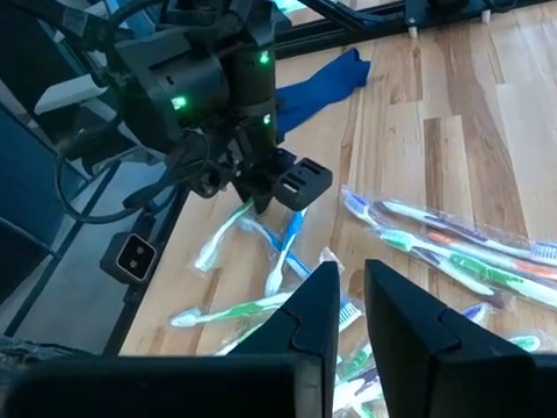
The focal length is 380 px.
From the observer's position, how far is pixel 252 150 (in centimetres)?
35.8

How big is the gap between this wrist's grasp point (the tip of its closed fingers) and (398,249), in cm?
26.6

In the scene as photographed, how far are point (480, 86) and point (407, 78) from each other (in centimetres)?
10.2

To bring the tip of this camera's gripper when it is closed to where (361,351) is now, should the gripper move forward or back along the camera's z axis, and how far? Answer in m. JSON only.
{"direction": "forward", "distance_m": 0.201}

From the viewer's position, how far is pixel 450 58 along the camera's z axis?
0.505 m

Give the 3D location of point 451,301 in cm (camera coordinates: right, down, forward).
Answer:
(14.7, 7.8, 30.5)

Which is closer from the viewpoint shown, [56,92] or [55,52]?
[56,92]

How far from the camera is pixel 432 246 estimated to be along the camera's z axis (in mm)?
330

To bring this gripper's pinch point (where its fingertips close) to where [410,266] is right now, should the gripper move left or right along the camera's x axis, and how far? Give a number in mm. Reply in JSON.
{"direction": "right", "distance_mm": 100}

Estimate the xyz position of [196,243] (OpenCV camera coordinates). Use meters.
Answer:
(-0.097, 0.041, 0.469)

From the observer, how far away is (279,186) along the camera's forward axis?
0.353 metres

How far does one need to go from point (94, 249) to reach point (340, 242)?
5.996ft

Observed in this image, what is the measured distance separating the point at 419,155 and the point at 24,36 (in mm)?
2603

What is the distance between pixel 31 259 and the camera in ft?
6.627

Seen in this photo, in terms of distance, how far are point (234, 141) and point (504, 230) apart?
0.847 feet

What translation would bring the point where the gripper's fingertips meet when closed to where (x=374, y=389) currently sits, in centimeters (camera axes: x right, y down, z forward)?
(4.9, 11.7, 16.7)

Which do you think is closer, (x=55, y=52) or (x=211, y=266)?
(x=211, y=266)

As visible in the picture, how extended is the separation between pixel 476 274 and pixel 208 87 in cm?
26.7

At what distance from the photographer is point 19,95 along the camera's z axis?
2.325 m

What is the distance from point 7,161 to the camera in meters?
2.031

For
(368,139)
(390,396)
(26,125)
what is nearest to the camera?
(390,396)

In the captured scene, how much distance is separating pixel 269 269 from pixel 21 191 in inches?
82.05

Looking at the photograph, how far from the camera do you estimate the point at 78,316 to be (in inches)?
66.63

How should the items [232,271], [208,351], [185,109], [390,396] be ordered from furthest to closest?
[232,271], [208,351], [185,109], [390,396]

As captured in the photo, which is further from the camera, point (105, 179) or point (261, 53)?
point (105, 179)

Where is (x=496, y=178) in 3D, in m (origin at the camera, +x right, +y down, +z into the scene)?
(0.222, -0.031, 0.360)

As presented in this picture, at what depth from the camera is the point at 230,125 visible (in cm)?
33.5
